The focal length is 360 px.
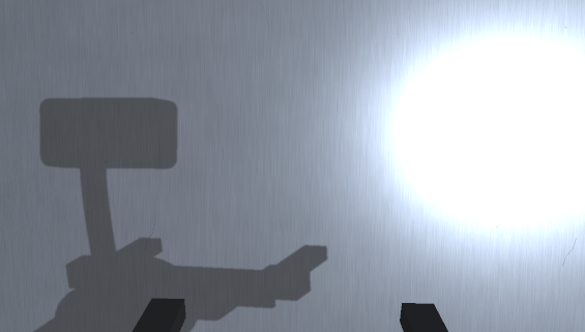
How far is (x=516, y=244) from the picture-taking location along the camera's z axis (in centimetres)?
24.3

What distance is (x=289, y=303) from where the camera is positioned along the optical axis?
266 millimetres

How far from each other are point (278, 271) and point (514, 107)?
0.646 ft

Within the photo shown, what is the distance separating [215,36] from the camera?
25.5 cm

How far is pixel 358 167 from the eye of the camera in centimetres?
25.1

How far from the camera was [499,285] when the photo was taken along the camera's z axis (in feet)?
0.810

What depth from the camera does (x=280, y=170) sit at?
0.847 feet

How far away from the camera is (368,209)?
25.3 cm

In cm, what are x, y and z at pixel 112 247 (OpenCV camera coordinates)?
(-13.4, 6.1, 27.9)

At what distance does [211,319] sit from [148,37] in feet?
0.687

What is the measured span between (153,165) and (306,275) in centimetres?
13.7

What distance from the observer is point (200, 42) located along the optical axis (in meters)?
0.257

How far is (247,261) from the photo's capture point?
10.51 inches

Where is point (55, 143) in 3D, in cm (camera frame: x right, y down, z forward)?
(-17.6, -1.7, 27.7)

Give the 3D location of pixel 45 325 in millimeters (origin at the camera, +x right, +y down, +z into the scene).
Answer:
(-191, 123, 291)
